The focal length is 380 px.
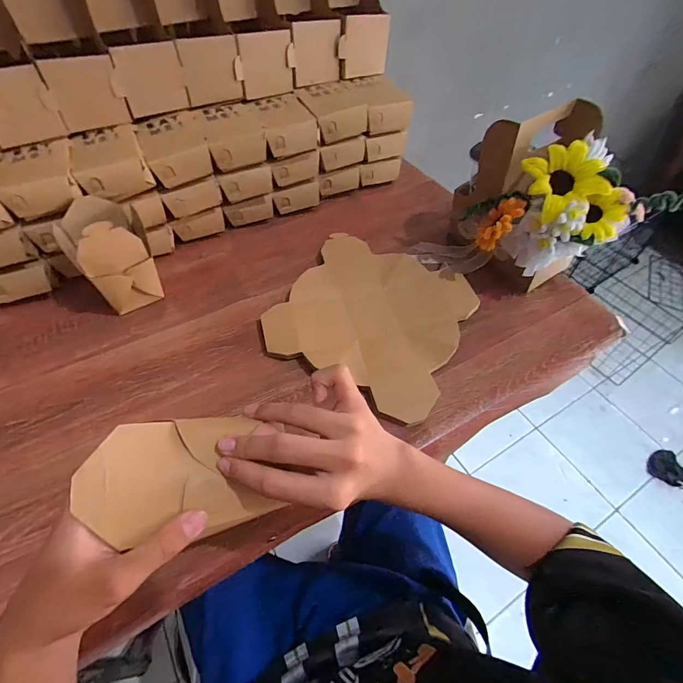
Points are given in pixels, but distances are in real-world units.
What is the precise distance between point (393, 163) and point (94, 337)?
610 millimetres

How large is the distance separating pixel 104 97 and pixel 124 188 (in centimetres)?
15.3

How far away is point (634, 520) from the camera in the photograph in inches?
44.44

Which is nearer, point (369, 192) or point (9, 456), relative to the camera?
point (9, 456)

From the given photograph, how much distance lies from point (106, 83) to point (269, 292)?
38.2 centimetres

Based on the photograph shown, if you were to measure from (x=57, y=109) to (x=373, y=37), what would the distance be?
543mm

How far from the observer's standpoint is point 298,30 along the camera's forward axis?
0.632 meters

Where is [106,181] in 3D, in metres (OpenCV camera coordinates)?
(-0.328, -0.224, 0.530)

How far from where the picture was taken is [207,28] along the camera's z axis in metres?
0.619

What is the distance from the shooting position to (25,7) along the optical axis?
52.4 centimetres

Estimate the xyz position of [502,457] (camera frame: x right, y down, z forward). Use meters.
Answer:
(0.518, 0.374, 1.225)

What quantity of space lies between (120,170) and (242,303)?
245 mm

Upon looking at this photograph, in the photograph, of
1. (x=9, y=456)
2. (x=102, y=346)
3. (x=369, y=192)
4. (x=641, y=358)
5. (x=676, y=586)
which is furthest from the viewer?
(x=641, y=358)

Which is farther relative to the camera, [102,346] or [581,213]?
[102,346]

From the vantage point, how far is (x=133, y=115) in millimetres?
600

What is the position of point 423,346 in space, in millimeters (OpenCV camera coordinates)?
(110, 6, 508)

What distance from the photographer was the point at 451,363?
0.494m

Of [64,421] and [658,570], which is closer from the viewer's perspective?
[64,421]

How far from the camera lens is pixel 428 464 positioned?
32.3cm

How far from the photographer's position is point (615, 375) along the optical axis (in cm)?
135.5

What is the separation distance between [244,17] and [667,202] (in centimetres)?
70.2

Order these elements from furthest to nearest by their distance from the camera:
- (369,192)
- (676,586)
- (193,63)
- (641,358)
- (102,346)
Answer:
(641,358)
(676,586)
(369,192)
(193,63)
(102,346)

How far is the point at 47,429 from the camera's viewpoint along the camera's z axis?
1.498 ft
